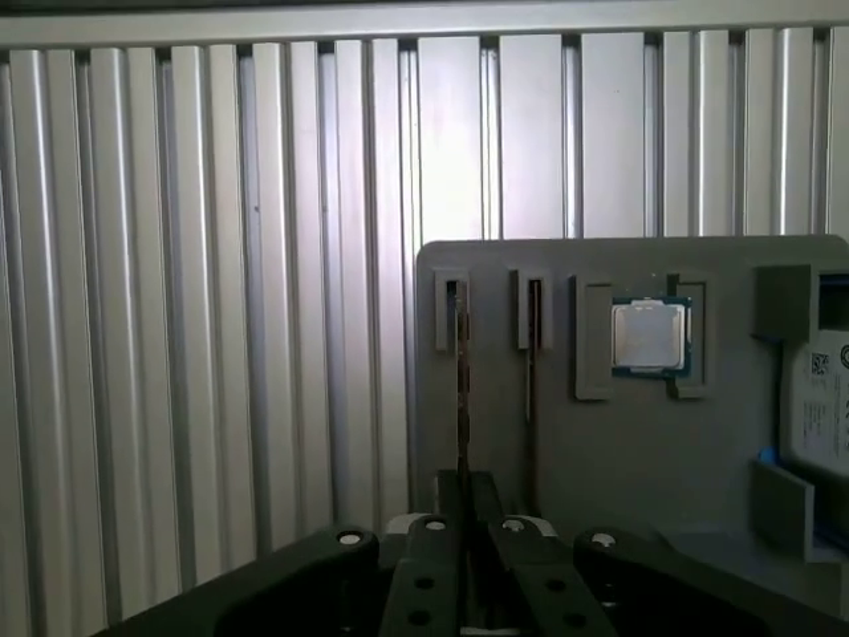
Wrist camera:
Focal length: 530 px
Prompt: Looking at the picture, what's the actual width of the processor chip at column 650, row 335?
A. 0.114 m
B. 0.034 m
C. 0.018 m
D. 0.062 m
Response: B

